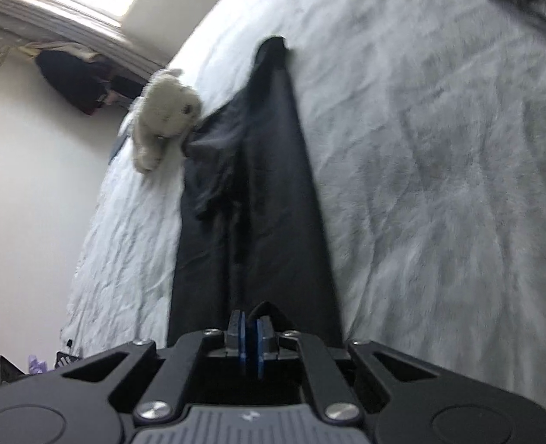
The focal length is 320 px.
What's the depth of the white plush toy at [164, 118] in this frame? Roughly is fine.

Looks like 612 millimetres.

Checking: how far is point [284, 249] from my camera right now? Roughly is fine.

Estimated at 238 millimetres.

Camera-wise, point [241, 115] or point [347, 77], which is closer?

Should be point [347, 77].

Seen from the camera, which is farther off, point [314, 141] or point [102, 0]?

Probably point [102, 0].

